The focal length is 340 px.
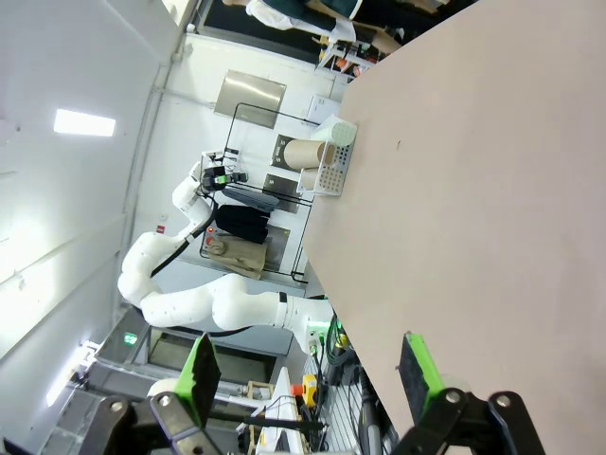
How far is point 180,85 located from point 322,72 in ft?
5.748

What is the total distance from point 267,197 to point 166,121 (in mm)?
1565

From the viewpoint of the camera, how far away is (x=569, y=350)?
7.52 inches

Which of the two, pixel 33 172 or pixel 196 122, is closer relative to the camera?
pixel 33 172

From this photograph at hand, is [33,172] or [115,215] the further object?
[115,215]

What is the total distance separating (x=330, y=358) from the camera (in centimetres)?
95.1

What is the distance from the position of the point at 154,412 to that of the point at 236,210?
4.111m

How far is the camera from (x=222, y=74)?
3.738 metres

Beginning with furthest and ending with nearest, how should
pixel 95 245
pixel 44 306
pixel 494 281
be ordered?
pixel 95 245
pixel 44 306
pixel 494 281

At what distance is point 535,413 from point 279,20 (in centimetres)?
232.7

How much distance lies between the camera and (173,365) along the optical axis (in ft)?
15.577

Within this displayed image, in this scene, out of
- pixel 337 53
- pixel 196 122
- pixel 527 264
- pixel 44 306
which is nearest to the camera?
pixel 527 264

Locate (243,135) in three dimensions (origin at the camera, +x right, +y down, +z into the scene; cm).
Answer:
(-72.7, -126.5, 393.6)

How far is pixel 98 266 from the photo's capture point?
3.240 metres

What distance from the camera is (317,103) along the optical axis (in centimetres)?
386.2

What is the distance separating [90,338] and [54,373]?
0.851 meters

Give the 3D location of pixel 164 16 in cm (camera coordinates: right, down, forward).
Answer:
(-146.5, -234.1, 283.5)

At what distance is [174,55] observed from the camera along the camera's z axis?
11.538 feet

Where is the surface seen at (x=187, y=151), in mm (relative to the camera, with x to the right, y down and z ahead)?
(-1413, -1078, 3872)

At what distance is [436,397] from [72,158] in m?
2.895

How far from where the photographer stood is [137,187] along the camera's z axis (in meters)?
3.775

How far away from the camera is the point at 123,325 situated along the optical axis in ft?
13.399

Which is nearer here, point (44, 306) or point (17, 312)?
point (17, 312)
